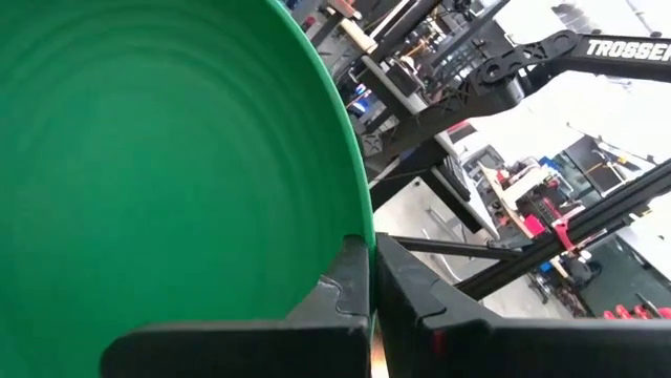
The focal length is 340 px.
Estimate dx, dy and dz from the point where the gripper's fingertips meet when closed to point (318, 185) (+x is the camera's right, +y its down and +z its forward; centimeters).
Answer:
(-1.8, -2.2, 1.8)

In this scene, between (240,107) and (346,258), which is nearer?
(346,258)

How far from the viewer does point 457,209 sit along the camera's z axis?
127.4 centimetres

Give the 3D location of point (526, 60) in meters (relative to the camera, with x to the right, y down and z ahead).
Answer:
(0.255, -0.179, 0.456)

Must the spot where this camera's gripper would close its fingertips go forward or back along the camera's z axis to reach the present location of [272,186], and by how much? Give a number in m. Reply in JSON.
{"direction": "forward", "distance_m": 0.027}

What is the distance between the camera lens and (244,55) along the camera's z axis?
0.404 ft

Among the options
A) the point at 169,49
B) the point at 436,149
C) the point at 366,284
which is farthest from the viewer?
the point at 436,149

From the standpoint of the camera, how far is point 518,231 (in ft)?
10.79

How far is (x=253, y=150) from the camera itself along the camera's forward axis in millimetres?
135

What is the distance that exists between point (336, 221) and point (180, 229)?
69 mm

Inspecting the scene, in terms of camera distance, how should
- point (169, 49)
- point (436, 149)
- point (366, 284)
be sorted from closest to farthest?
point (366, 284) < point (169, 49) < point (436, 149)

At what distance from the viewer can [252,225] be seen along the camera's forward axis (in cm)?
14.1

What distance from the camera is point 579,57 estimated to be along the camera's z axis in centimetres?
43.0

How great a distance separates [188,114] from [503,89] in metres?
0.47

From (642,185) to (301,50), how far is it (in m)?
0.69

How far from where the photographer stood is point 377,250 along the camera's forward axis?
9.2 cm

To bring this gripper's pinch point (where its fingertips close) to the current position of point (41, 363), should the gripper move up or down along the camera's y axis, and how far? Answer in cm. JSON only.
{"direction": "down", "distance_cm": 5.2}

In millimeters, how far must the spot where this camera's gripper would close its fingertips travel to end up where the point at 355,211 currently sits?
14

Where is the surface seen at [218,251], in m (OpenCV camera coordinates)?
(-0.051, 0.025, 0.144)

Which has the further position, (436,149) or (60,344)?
(436,149)

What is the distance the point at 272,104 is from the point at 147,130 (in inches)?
2.17

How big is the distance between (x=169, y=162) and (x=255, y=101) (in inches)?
1.77

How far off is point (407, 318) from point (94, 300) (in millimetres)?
142

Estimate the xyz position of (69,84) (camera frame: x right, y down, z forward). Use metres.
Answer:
(-0.109, -0.044, 0.136)

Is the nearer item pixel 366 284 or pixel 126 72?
pixel 366 284

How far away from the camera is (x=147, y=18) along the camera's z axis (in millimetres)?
128

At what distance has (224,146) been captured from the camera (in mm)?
137
